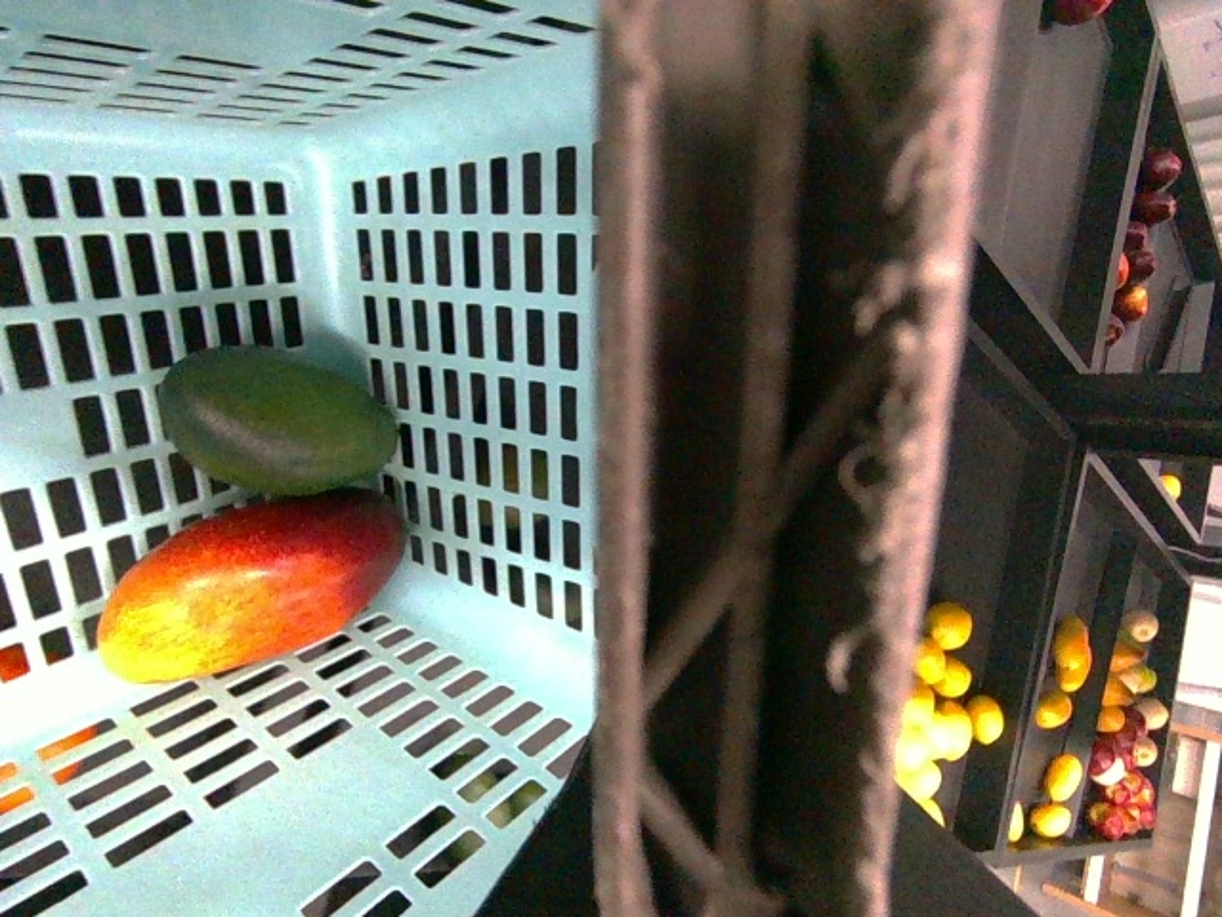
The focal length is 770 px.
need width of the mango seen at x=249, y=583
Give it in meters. 0.056 m
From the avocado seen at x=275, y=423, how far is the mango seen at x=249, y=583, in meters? 0.056 m
